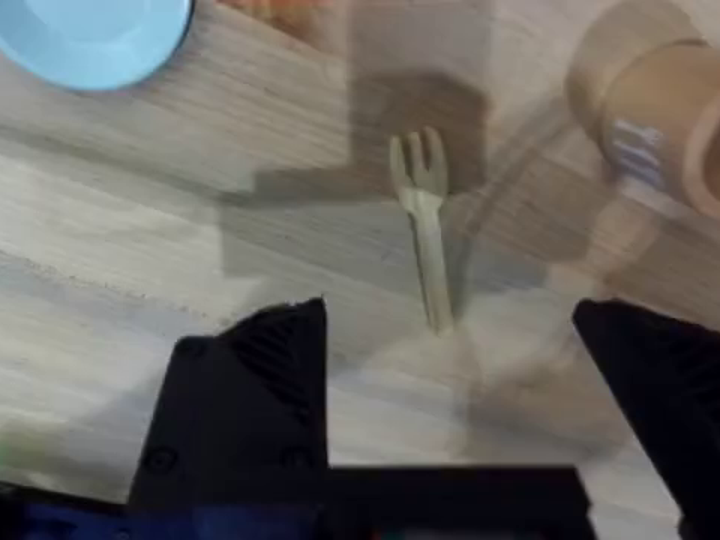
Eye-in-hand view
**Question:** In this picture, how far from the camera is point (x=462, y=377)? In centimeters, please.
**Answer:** 31.9 centimeters

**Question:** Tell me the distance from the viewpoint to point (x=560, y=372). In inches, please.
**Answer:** 13.0 inches

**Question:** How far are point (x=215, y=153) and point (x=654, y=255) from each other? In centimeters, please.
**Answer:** 23.3 centimeters

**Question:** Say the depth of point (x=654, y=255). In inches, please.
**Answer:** 11.8 inches

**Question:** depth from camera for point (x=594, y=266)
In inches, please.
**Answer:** 11.7 inches

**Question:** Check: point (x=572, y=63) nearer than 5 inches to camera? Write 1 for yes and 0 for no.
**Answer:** 0

